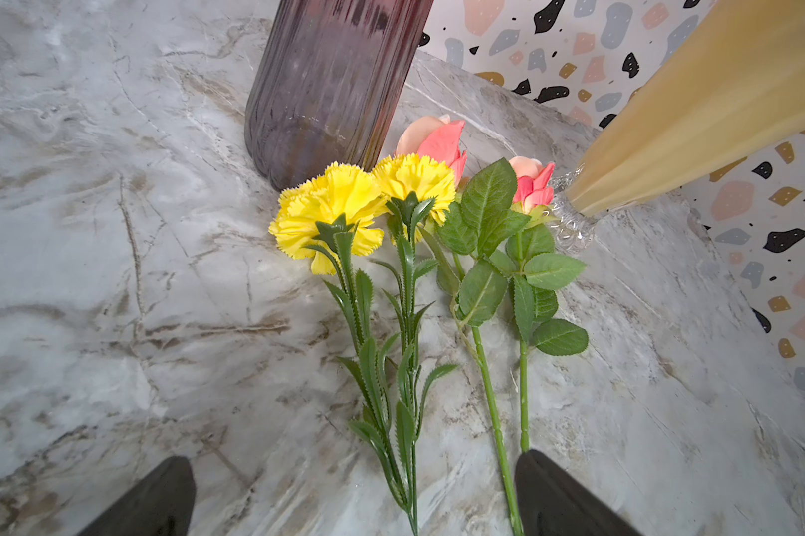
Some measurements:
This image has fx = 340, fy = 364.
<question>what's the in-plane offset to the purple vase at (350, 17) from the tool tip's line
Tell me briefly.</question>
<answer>I'd say 0.1 cm left and 12.3 cm up.</answer>
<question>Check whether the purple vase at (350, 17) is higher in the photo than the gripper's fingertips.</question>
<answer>Yes.</answer>
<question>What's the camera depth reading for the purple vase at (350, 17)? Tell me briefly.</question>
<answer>17.3 cm from the camera.</answer>
